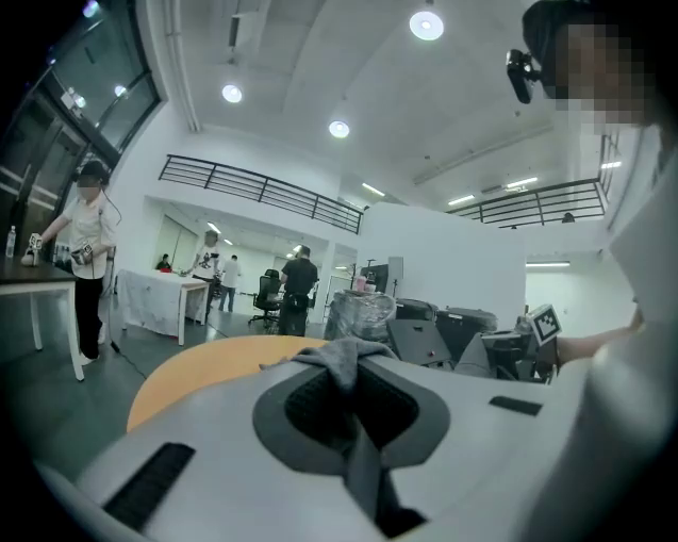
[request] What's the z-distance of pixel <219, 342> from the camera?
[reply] Seen from the camera, pixel <219, 342> lies at a depth of 22.8 in.
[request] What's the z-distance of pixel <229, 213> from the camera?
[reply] Seen from the camera, pixel <229, 213> lies at a depth of 136.5 in.
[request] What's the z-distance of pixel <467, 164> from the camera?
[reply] Seen from the camera, pixel <467, 164> lies at a depth of 163.0 in.
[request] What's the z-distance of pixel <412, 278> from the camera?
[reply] Seen from the camera, pixel <412, 278> lies at a depth of 110.1 in.
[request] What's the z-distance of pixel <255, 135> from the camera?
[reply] Seen from the camera, pixel <255, 135> lies at a depth of 147.4 in.
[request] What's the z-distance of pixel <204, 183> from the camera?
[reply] Seen from the camera, pixel <204, 183> lies at a depth of 126.3 in.
